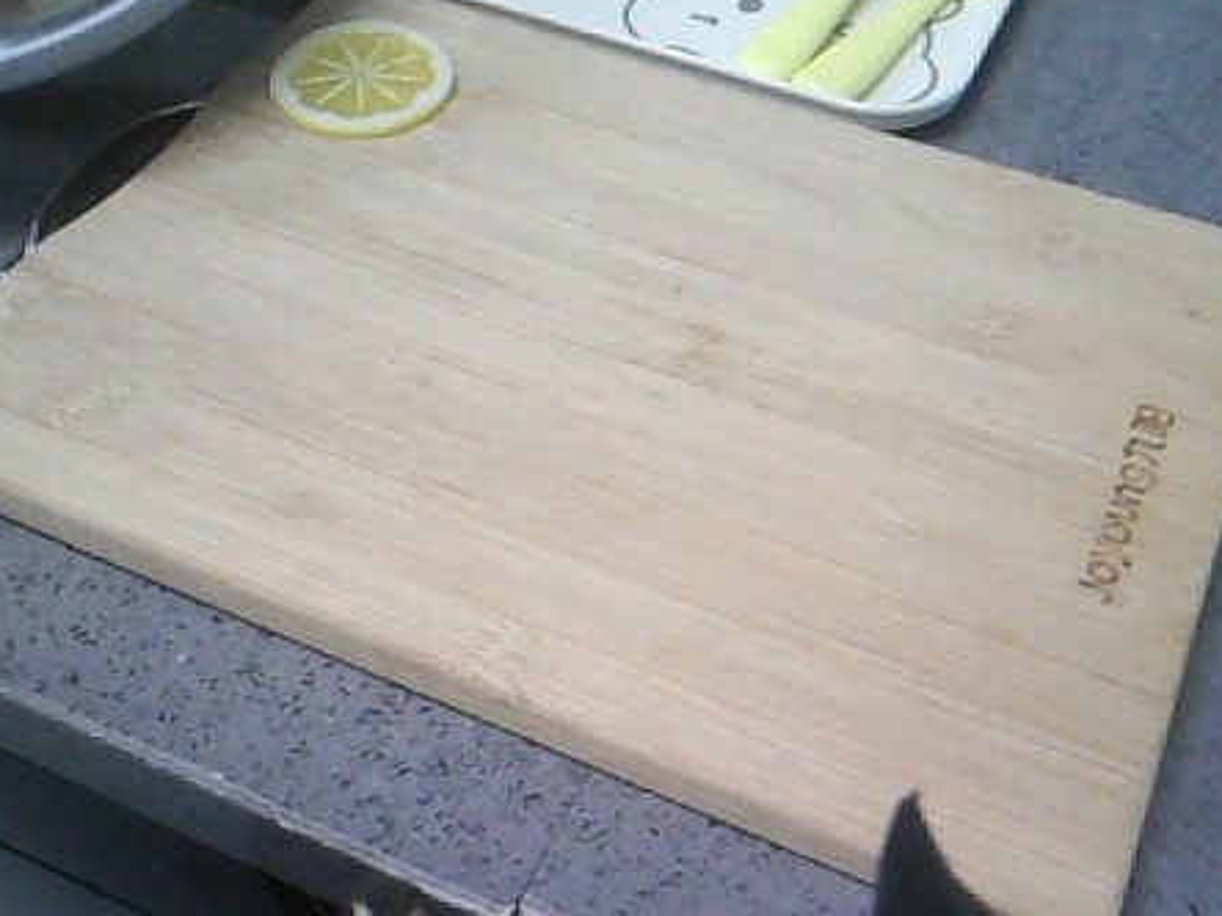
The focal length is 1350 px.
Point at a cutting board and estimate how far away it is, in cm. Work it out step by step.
Pixel: (768, 451)
Edge pixels: (147, 171), (1196, 615)
Span in the image = √((1196 − 147)² + (615 − 171)²) = 1139 px
Real span ≈ 31.5 cm
Distance from the camera = focal length × real span / span in the image = 1350 × 31.5 / 1139 = 37.3 cm
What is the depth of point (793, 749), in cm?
29.8
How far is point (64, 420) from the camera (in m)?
0.348
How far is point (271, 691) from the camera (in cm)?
32.2
